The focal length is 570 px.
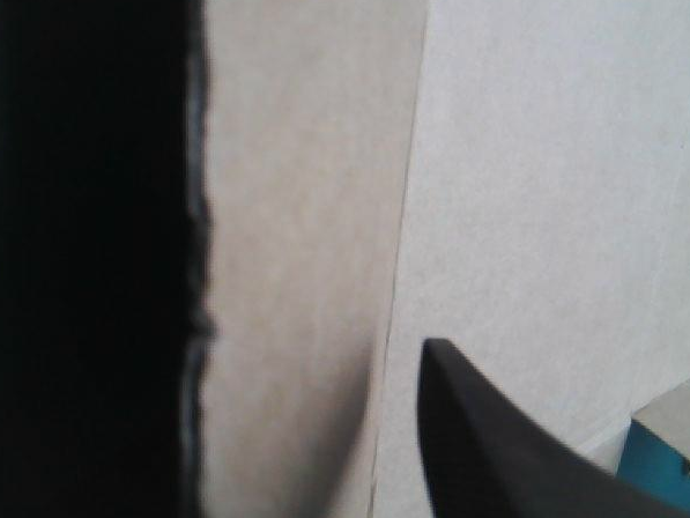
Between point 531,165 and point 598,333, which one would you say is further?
point 598,333

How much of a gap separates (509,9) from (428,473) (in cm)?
12.9

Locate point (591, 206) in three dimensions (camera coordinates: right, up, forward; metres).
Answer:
(0.096, 0.021, 0.227)

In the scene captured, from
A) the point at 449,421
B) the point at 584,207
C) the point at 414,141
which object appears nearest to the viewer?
the point at 449,421

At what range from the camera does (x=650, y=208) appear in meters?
0.26

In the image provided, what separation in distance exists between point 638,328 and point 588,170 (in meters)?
0.11

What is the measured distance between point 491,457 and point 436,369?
2.7 centimetres

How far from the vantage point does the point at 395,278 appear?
161mm

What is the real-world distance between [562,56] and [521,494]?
6.33 inches

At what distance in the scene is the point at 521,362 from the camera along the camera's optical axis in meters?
0.22

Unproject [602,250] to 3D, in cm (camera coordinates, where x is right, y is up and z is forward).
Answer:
(10.8, 0.4, 24.4)

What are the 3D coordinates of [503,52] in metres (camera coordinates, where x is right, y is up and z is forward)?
(0.047, 0.061, 0.168)

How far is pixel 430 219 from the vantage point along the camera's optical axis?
165 mm

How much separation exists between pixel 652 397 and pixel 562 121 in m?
0.20

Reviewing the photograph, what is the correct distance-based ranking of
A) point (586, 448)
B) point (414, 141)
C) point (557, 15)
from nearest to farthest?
point (414, 141), point (557, 15), point (586, 448)

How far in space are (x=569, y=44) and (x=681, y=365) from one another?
23.7 cm

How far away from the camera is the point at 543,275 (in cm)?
21.6

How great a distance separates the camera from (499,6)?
0.531 feet

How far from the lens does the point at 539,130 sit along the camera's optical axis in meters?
0.19

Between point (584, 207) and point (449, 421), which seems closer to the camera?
point (449, 421)

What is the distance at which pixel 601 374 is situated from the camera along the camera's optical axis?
273 mm

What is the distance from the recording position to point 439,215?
16.8cm
